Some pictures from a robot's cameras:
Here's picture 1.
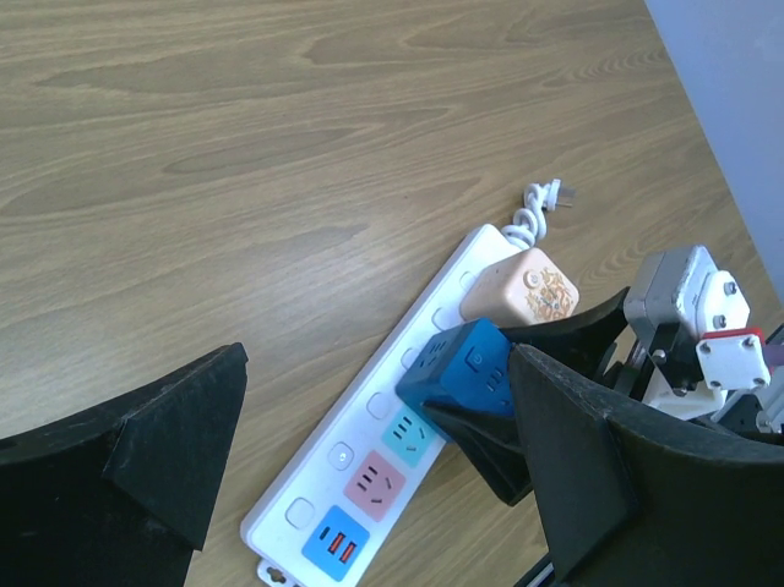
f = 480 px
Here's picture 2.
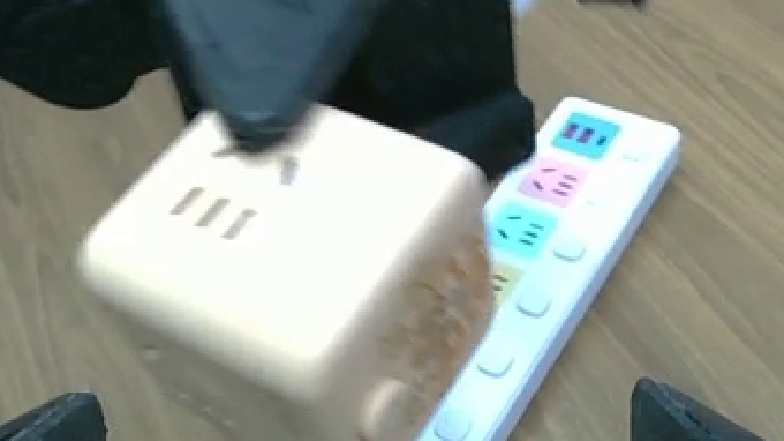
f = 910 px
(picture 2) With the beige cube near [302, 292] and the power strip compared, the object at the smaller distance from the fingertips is the beige cube.
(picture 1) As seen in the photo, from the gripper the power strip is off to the left.
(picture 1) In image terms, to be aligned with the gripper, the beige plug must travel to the left.
